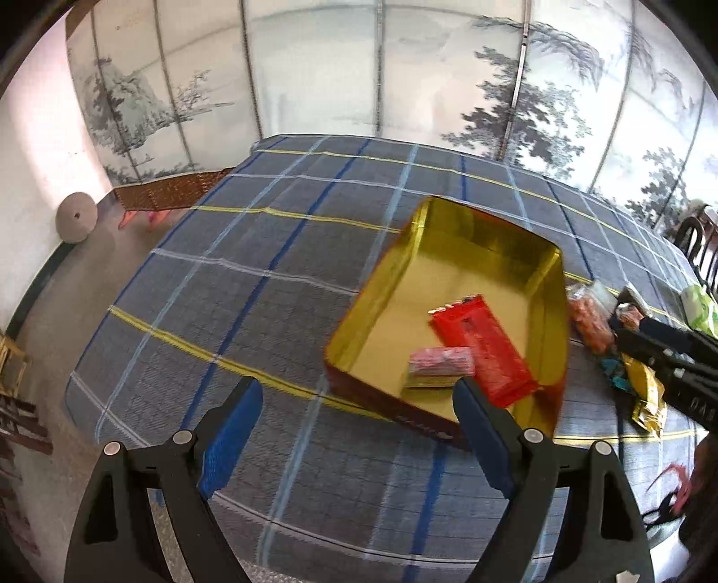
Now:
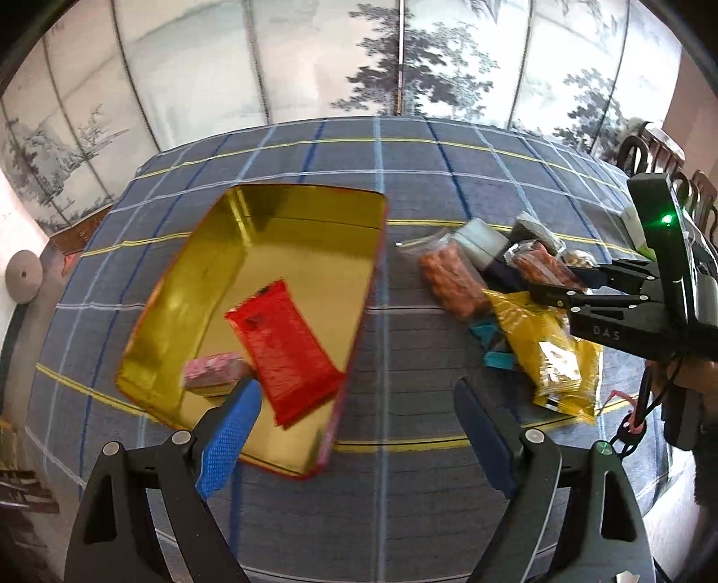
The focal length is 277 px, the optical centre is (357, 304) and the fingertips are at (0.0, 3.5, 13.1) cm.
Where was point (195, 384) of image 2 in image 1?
[429, 372]
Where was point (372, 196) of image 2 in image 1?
[548, 244]
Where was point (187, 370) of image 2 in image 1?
[417, 357]
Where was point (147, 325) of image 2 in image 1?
[362, 302]
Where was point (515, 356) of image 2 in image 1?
[630, 382]
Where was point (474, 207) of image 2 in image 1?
[593, 269]
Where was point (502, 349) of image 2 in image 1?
[622, 376]
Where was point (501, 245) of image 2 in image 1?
[614, 304]
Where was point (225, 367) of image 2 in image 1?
[463, 359]
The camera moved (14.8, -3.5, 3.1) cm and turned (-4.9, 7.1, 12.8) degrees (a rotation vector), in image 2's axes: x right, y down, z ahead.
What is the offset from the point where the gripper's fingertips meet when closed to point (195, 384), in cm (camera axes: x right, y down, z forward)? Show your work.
Match in image 1: (429, 372)
Lens distortion: too large to triangulate
Estimated depth: about 16.7 cm
Right of the camera: about -11.5 cm
Down from the camera: about 5.7 cm
From the fingertips = (right, down, depth) - fingertips = (-11.5, 5.7, 16.7) - (0.0, 3.5, 13.1) = (-11.5, 2.2, 3.6) cm
Between the fingers? no
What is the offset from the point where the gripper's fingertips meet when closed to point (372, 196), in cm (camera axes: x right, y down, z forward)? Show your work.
Match in image 1: (548, 244)
Lens distortion: too large to triangulate
Estimated depth: about 24.0 cm
Right of the camera: about 1.4 cm
Down from the camera: about -10.0 cm
From the fingertips = (right, down, depth) - fingertips = (1.4, -10.0, 24.0) - (0.0, 3.5, 13.1) = (1.4, -13.5, 10.9) cm
Between the fingers? no
